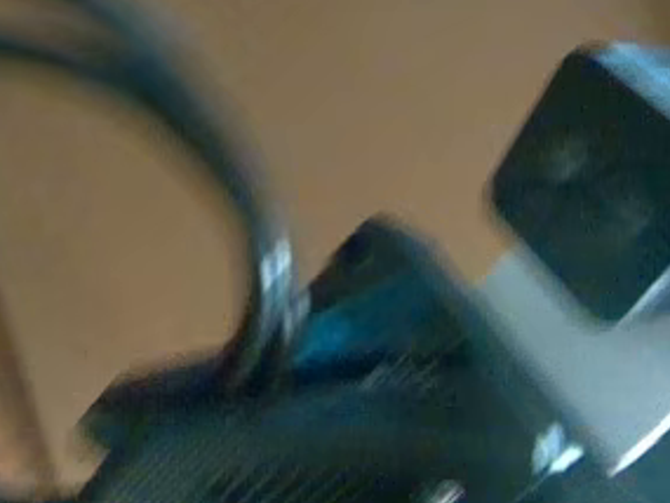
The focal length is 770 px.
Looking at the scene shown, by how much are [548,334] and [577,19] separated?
71.5 cm

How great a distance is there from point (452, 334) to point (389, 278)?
2.1cm

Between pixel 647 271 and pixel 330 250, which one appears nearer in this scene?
pixel 647 271

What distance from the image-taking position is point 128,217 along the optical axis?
853mm

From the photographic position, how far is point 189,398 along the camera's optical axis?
12.1cm

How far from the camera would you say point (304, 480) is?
0.433ft

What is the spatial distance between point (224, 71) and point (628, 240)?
2.395 ft

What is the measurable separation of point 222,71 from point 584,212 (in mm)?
721

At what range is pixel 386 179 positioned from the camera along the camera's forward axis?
0.843 meters

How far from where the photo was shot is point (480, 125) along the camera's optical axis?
2.734 feet

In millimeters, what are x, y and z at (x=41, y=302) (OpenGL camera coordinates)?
(-345, -59, -867)

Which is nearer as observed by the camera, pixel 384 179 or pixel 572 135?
pixel 572 135

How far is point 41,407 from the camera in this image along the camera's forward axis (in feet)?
2.903

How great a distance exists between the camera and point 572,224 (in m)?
0.158

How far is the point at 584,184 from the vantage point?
0.156 m

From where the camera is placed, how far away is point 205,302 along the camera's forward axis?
86.4 centimetres

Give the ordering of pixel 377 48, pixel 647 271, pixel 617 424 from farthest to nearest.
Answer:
pixel 377 48
pixel 617 424
pixel 647 271

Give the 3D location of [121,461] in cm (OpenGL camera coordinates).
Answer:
(-3.3, -3.3, -11.6)

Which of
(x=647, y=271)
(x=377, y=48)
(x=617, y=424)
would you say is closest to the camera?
(x=647, y=271)

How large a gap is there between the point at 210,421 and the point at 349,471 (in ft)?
0.095

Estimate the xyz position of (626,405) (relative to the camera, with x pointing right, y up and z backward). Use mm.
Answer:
(61, -32, -167)

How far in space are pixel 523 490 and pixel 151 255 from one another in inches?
29.69

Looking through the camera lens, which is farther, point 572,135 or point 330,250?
point 330,250
